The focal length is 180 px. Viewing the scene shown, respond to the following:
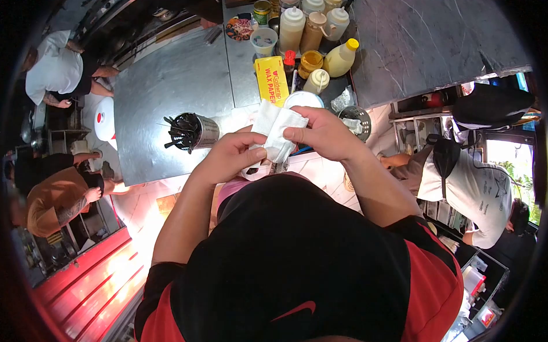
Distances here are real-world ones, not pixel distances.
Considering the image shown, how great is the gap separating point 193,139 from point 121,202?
145.0 cm

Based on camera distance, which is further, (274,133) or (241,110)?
(241,110)

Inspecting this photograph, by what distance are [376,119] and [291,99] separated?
1178mm

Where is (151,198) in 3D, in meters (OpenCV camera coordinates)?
(-1.149, 0.249, 1.365)

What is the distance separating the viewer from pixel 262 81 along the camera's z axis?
1.705 feet

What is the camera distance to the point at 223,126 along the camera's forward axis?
2.134 feet

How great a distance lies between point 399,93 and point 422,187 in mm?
614

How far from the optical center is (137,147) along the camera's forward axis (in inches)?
24.09

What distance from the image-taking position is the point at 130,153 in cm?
61.5

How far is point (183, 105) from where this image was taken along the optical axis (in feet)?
1.983

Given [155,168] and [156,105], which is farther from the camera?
[155,168]

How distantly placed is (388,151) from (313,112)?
147.1 cm

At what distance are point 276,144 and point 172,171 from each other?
21.85 inches

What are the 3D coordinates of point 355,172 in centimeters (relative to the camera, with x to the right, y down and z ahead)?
(15.6, 0.2, 31.7)

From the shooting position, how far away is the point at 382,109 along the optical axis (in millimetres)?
1286

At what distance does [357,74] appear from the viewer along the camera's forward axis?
515mm

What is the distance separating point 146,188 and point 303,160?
1.436 metres

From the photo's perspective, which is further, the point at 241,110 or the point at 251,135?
the point at 241,110

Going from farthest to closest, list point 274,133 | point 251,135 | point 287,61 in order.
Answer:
point 287,61 > point 251,135 > point 274,133

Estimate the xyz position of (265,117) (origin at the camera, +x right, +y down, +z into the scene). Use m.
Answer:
(-0.017, -0.106, 0.344)

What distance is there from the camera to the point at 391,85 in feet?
1.198

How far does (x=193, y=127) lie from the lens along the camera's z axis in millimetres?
511

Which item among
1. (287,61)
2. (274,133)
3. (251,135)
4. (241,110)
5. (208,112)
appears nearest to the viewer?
(274,133)
